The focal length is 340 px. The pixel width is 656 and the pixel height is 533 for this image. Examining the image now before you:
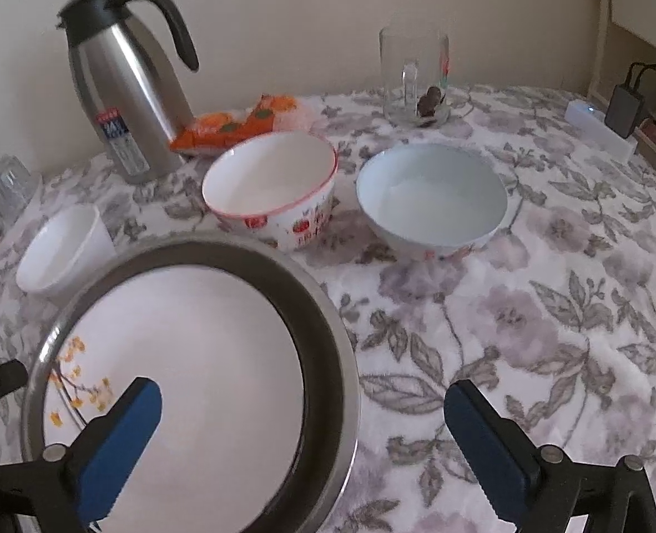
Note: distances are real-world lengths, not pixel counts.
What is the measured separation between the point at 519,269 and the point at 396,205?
0.12 meters

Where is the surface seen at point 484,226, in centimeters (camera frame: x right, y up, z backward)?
(11.7, 3.0, -23.4)

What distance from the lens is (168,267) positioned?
0.22 meters

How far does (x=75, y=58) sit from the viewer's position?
0.26m

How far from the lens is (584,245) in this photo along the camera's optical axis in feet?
0.82

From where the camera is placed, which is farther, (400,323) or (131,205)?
(131,205)

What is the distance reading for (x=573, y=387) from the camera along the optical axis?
7.20 inches

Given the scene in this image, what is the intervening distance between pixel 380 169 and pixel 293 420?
20.0cm

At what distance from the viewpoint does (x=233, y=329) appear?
194 millimetres

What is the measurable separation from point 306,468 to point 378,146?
31.8cm

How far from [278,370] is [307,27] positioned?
1.550 ft

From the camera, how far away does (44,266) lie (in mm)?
282

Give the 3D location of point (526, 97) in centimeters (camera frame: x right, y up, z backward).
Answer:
(31.5, 26.3, -42.0)

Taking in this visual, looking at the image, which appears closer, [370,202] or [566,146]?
[370,202]

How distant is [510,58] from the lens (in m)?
0.44

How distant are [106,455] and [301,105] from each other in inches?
15.72

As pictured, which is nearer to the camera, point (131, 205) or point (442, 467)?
point (442, 467)

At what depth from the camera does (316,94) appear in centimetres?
49.6

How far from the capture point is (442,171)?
27.2 cm

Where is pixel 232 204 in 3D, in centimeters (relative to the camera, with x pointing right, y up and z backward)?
(-8.6, 5.7, -29.8)

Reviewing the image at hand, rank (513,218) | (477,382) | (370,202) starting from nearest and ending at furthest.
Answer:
(477,382) < (370,202) < (513,218)

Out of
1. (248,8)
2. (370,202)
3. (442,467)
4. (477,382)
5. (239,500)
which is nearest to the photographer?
(239,500)

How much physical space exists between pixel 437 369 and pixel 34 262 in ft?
1.31
